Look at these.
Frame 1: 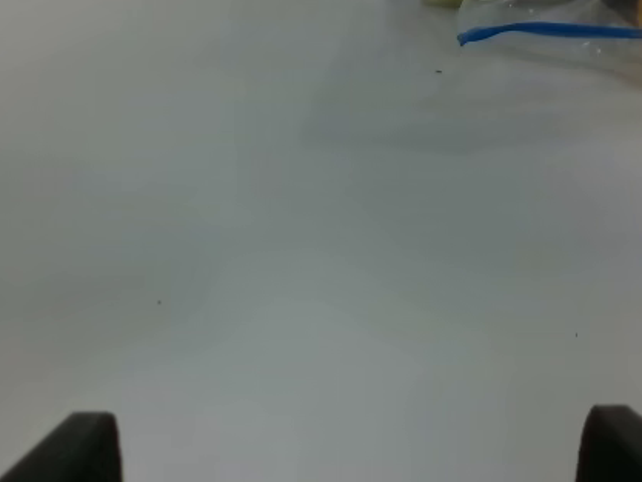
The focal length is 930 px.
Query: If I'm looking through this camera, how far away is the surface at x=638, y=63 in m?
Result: Estimated at 0.513 m.
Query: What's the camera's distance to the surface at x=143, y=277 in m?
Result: It's roughly 0.420 m from the lens.
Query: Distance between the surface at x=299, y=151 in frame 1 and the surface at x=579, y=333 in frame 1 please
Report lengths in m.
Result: About 0.161 m, straight-line.
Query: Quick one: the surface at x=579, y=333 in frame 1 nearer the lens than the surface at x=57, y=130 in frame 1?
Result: Yes.
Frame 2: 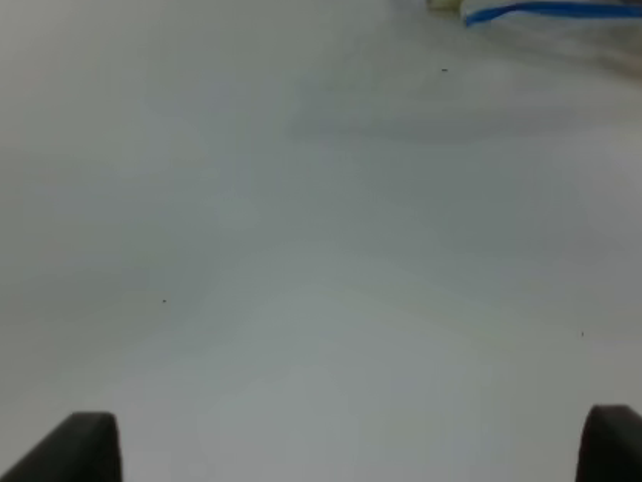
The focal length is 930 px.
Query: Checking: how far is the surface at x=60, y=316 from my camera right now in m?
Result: About 0.407 m.
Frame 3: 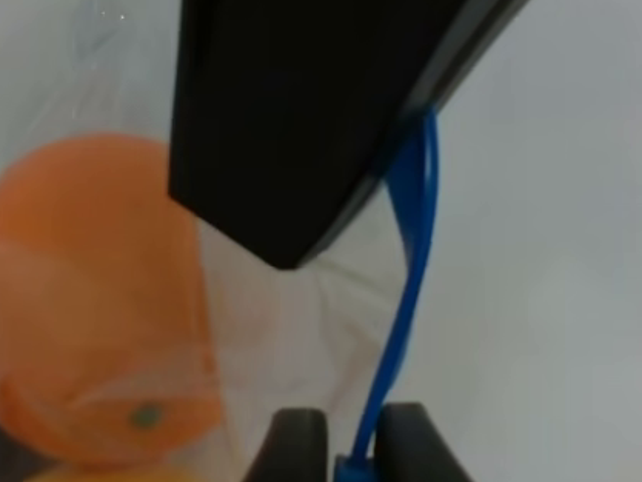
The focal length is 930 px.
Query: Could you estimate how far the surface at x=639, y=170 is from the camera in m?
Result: Roughly 0.229 m.
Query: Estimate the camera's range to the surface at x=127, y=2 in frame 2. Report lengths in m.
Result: Around 0.533 m.
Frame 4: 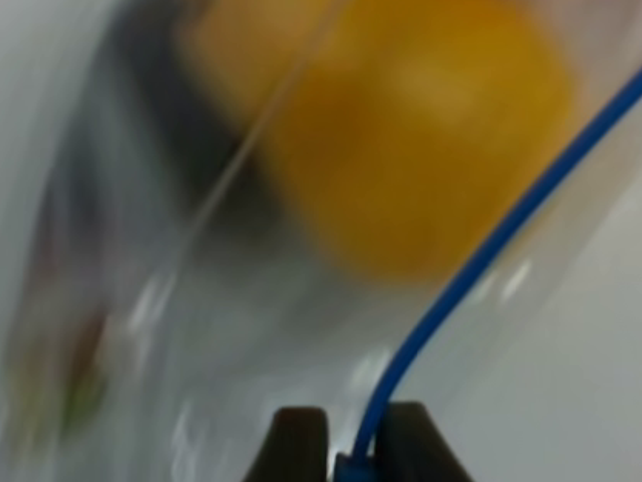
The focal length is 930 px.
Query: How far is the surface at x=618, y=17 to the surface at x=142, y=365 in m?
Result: Looks like 0.150 m.
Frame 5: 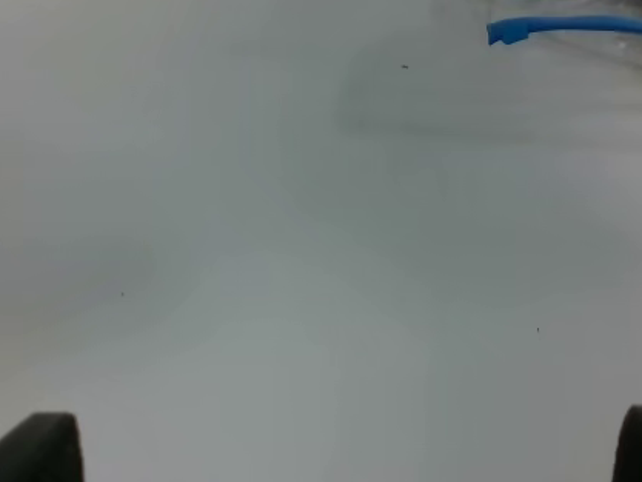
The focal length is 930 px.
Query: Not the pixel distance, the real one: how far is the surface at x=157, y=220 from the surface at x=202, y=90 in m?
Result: Best guess: 0.089 m.
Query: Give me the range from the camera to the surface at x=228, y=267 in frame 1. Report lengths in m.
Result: About 0.424 m from the camera.
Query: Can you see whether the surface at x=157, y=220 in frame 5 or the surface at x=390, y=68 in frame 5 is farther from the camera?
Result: The more distant is the surface at x=390, y=68 in frame 5.
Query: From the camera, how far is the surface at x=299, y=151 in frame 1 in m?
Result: Somewhere near 0.467 m.
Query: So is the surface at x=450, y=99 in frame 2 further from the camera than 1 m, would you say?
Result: No.
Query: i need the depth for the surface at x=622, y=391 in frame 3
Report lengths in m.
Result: Its depth is about 0.221 m.
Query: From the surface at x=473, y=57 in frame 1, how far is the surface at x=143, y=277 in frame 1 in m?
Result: Roughly 0.221 m.
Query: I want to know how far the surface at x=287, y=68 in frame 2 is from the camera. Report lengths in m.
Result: The surface at x=287, y=68 in frame 2 sits about 0.503 m away.
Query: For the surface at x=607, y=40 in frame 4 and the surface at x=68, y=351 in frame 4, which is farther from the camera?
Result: I think the surface at x=68, y=351 in frame 4.
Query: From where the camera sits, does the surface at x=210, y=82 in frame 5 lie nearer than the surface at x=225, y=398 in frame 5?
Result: No.
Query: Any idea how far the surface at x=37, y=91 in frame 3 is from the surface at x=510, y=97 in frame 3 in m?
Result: It comes to 0.148 m.
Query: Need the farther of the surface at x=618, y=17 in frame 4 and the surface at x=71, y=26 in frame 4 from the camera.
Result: The surface at x=71, y=26 in frame 4 lies farther out.
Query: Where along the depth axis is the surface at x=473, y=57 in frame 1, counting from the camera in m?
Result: Depth: 0.513 m.
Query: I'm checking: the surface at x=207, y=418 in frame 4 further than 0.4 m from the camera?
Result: No.
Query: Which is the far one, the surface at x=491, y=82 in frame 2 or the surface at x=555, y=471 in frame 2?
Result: The surface at x=491, y=82 in frame 2 is the farther one.
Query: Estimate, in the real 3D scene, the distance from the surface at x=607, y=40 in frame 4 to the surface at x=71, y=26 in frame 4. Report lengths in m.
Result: Somewhere around 0.148 m.
